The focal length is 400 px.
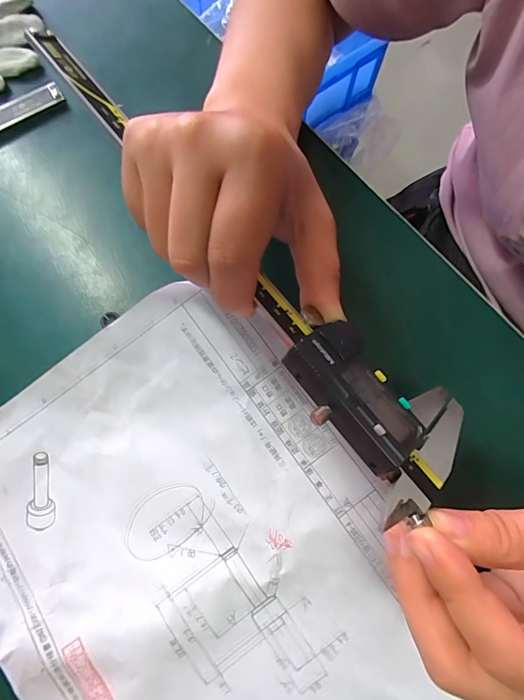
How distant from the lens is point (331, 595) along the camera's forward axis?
0.660ft

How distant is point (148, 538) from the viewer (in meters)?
0.21

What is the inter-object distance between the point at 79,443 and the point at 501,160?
273mm

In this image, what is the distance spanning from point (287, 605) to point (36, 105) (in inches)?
13.38

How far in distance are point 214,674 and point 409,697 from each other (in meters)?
0.09

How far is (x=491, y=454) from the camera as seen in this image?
0.23 meters

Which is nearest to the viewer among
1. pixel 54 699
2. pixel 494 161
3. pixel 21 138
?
pixel 54 699

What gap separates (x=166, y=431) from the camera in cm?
21.6

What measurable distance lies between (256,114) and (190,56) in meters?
0.15

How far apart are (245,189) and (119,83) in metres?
0.23

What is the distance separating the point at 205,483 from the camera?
0.694 feet

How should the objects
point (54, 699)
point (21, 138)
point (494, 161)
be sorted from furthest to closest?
point (21, 138) → point (494, 161) → point (54, 699)

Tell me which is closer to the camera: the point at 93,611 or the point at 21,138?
the point at 93,611

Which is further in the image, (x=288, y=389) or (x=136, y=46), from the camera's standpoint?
(x=136, y=46)

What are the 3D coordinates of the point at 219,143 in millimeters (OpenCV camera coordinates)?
(-15, -71, 140)

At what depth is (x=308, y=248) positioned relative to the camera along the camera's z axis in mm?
181

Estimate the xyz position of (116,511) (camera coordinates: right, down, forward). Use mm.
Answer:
(-76, 85, 209)

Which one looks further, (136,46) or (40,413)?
(136,46)

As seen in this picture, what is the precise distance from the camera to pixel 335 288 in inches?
7.08

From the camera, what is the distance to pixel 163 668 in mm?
192

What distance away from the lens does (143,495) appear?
21.1 centimetres

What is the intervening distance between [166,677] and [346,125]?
71.5cm

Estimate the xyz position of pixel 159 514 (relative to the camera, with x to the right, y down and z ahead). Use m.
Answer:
(-0.054, 0.086, 0.209)
